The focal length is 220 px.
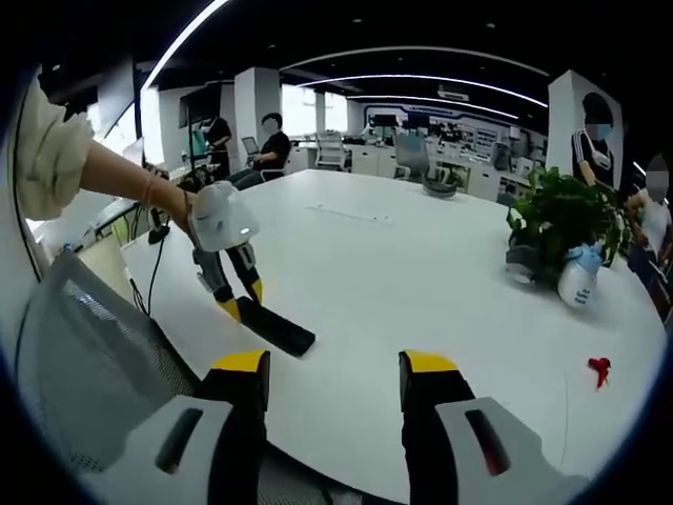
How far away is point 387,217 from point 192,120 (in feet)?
6.21

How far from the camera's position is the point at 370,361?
0.27m

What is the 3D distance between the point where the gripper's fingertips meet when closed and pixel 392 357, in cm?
17.8

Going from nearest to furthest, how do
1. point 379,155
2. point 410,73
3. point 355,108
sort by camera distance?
point 379,155
point 410,73
point 355,108

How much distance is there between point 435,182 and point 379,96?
541.1cm

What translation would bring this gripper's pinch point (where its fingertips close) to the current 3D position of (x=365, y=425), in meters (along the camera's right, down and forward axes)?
(0.023, 0.134, 0.061)

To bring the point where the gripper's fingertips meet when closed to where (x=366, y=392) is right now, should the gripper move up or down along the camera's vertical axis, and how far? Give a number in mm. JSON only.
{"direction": "down", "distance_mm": 111}

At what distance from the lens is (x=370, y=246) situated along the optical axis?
51.6cm

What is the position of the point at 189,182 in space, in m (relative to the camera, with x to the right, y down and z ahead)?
(-1.497, -0.731, 1.877)

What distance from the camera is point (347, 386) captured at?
235 millimetres

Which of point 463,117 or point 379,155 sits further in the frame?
point 463,117

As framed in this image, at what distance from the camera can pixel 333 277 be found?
0.42 meters

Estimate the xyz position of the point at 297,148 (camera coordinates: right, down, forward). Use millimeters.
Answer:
(-550, -1542, 3014)

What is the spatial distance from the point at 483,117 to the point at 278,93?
4634 mm

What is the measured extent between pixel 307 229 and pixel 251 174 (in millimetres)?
1884

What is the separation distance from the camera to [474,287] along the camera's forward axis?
37.8 cm

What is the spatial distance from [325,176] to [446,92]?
4.60 m

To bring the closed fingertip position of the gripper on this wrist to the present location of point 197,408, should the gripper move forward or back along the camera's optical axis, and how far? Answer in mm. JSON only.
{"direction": "back", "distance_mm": 76}

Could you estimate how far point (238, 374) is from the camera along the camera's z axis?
0.08 m

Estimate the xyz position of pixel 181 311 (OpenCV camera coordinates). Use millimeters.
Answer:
(-276, 107, 324)

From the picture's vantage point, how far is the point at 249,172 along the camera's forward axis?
220.4 centimetres

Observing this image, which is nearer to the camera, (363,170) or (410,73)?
(363,170)

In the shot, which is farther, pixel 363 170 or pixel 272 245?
pixel 363 170

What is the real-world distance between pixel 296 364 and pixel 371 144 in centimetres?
310.9

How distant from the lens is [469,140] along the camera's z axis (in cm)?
406.8

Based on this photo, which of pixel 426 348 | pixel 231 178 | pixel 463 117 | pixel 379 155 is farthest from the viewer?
pixel 463 117

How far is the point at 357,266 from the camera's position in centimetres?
44.9
